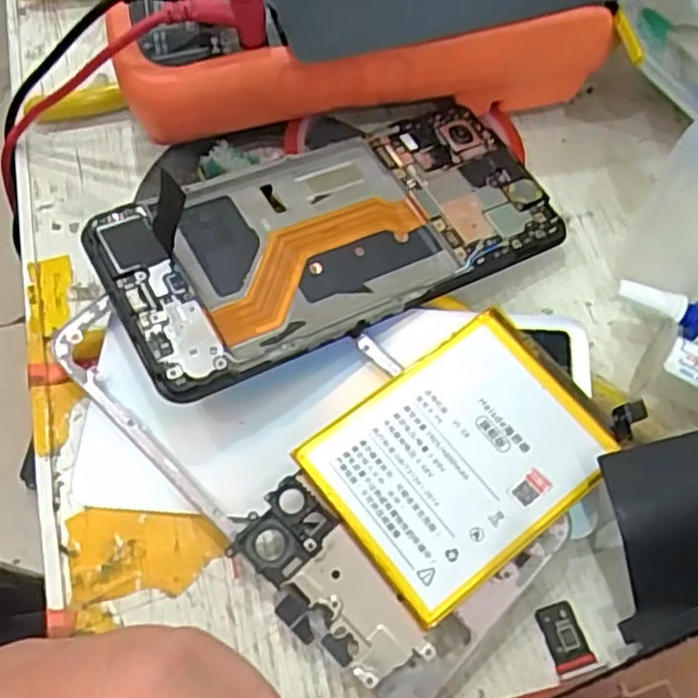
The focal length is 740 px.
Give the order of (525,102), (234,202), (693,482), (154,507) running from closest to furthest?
1. (693,482)
2. (154,507)
3. (234,202)
4. (525,102)

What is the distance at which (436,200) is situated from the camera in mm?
262

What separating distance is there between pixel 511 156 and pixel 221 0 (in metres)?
0.116

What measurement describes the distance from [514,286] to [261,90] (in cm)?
11.4

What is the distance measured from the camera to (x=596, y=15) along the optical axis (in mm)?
262

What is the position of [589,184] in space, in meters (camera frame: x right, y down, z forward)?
(0.095, -0.065, 0.293)

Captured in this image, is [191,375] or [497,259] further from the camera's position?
[497,259]

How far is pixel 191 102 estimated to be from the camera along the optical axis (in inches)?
10.48

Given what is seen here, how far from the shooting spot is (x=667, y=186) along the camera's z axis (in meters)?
0.234

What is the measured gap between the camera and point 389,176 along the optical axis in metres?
0.266

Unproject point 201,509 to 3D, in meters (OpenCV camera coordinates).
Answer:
(-0.043, 0.047, 0.216)

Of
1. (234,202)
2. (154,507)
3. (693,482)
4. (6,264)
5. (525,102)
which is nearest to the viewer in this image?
(693,482)

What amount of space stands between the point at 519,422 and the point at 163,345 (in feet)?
0.347

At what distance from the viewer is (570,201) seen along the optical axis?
11.32 inches

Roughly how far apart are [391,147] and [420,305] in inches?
2.62

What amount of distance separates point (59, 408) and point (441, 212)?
5.62 inches

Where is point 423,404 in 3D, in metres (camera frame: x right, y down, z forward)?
(0.022, 0.016, 0.218)

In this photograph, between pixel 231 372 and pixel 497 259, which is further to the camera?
pixel 497 259

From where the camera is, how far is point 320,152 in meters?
0.265

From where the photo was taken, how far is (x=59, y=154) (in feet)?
0.966

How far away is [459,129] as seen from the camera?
0.919ft

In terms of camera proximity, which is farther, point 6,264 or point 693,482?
point 6,264

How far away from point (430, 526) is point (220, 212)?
0.124m
